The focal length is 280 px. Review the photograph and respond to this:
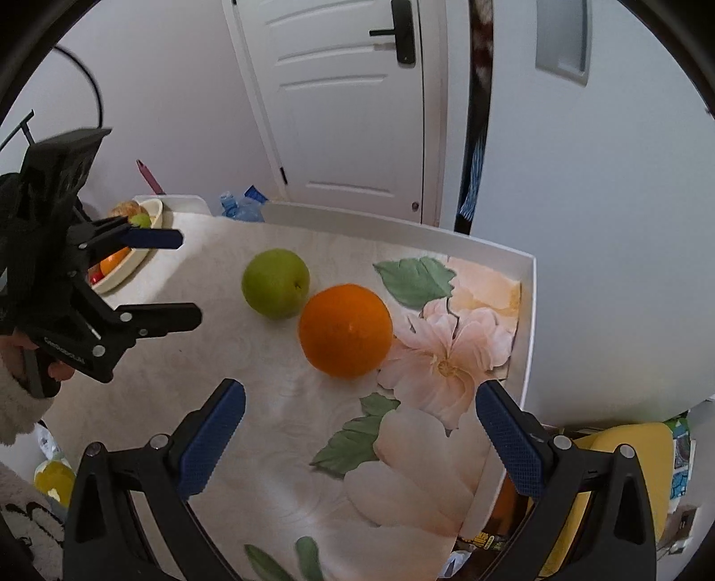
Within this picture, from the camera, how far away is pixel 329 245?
255 millimetres

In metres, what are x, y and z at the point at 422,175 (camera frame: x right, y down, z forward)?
(0.271, -0.541, 1.044)

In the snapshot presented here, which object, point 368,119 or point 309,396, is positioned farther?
point 368,119

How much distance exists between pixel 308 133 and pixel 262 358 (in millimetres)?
1202

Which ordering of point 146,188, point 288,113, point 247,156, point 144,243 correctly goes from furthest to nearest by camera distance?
point 247,156
point 288,113
point 146,188
point 144,243

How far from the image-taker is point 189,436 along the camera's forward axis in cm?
6.5

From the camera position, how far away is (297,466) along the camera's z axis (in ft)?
0.501

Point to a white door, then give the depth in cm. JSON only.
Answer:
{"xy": [349, 112], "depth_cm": 91.3}

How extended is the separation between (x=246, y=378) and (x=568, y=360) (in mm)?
508

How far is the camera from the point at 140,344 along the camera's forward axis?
0.222m

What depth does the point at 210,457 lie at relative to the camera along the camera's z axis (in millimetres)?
70

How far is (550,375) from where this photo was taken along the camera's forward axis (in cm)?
44.7

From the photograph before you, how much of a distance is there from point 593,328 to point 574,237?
18.3cm

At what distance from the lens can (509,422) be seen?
0.252 feet

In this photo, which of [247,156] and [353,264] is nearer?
[353,264]

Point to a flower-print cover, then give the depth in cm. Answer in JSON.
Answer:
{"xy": [447, 353], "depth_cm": 18.4}

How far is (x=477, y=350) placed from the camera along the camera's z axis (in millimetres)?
181

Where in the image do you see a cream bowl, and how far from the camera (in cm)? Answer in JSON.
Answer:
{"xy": [130, 264], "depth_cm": 27.2}

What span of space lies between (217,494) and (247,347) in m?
0.121

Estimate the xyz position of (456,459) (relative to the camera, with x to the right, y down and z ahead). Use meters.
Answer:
(0.059, 0.094, 0.140)
